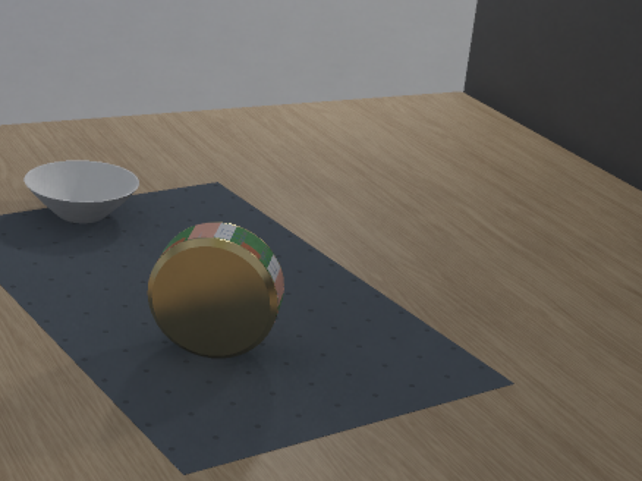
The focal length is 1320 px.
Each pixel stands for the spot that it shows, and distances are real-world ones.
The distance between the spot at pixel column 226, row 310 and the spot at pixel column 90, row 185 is 28.9 cm.
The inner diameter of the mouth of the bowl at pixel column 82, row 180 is 8.8 cm.
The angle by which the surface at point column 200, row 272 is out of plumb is 0 degrees.
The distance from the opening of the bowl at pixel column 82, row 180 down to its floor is 2.6 cm.
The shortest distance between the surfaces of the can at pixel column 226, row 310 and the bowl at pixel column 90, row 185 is 16.0 cm.
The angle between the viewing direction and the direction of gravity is 67 degrees.
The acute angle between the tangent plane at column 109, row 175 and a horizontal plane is 50 degrees.
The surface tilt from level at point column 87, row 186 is 45 degrees.
